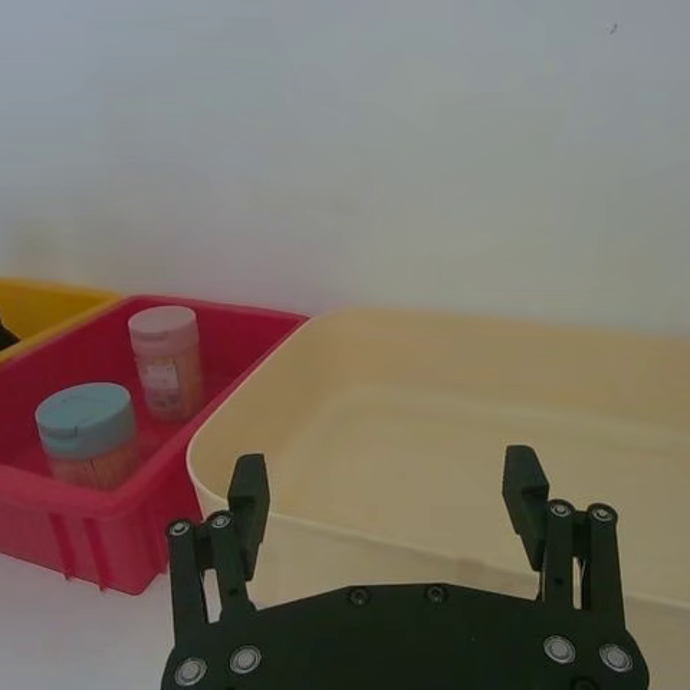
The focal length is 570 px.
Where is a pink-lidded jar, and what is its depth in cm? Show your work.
Pixel: (163, 361)
Edges: (136, 370), (200, 357)
Apparent span = √((200 − 136)² + (370 − 357)²) = 65 px
Physical span ≈ 4.8 cm
Depth = focal length × physical span / apparent span = 570 × 4.8 / 65 = 42.1 cm
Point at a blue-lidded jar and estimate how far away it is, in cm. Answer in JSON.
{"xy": [85, 433], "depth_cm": 30.1}
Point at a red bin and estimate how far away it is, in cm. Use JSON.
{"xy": [2, 496], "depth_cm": 27.9}
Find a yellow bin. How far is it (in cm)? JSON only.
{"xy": [46, 302], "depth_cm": 53.7}
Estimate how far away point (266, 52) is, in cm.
41.4
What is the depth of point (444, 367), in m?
0.467
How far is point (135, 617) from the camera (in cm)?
29.3
